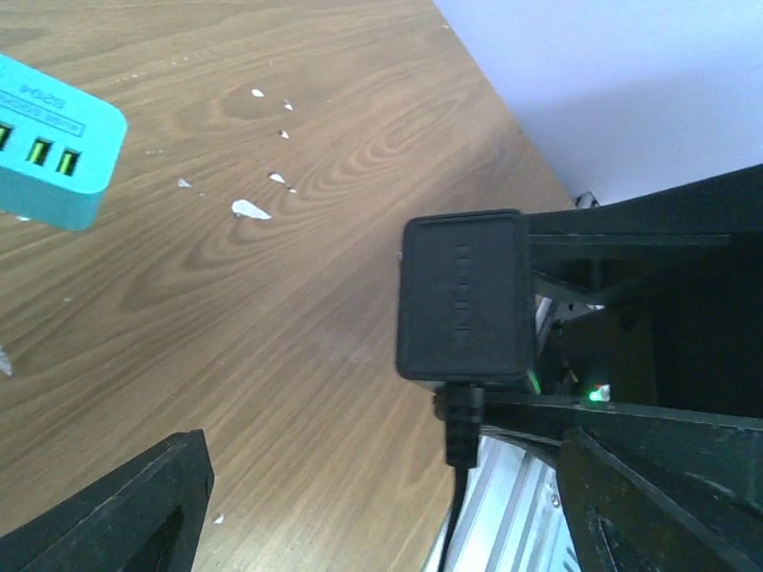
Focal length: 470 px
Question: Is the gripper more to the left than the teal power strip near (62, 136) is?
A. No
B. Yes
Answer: A

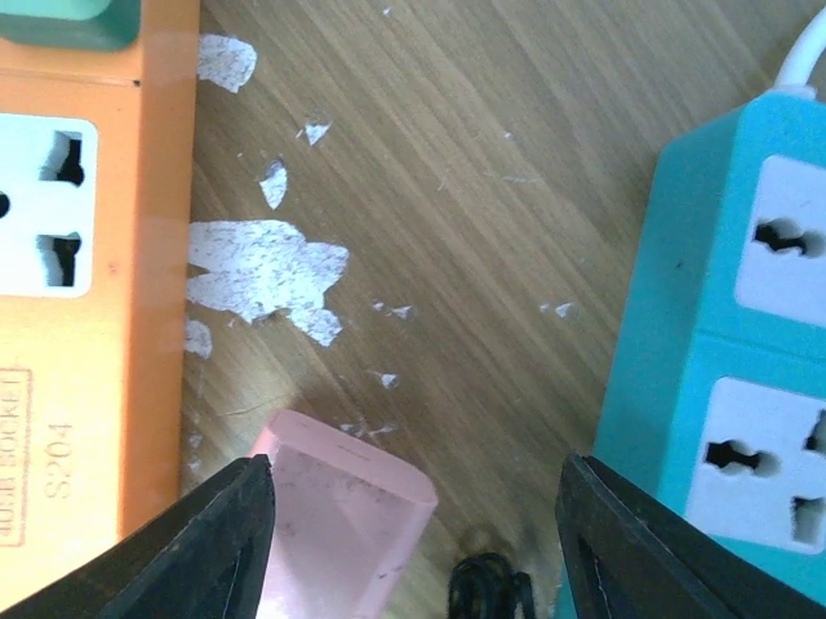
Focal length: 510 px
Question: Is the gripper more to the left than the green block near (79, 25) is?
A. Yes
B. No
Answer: B

